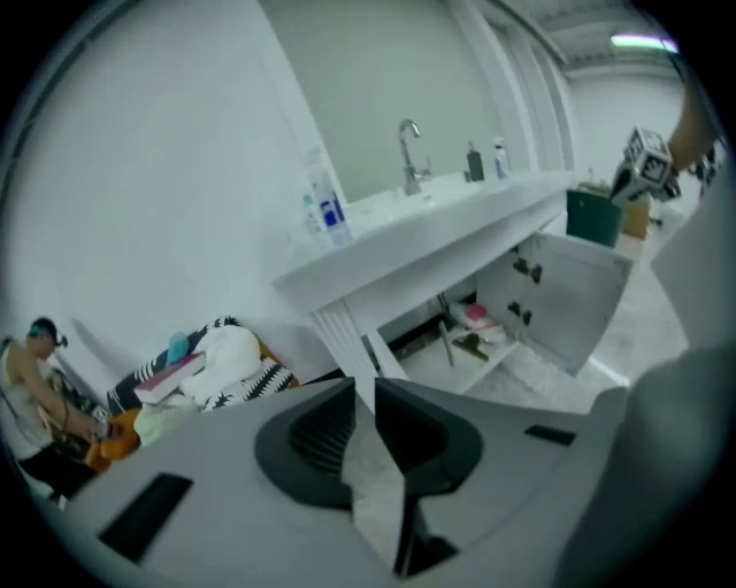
**Question:** faucet visible?
**Answer:** yes

**Question:** If I'm looking through this camera, how far away is the cabinet floor in metres? Digits only. (Use 'none' if it's out of view.)
**Answer:** 0.600

**Question:** What distance is point 461,250 from the camera at in metres? Digits only.
**Answer:** 0.277

**Question:** what is distance of point 292,246 to the camera
Answer in metres. Digits only.
**Answer:** 0.600

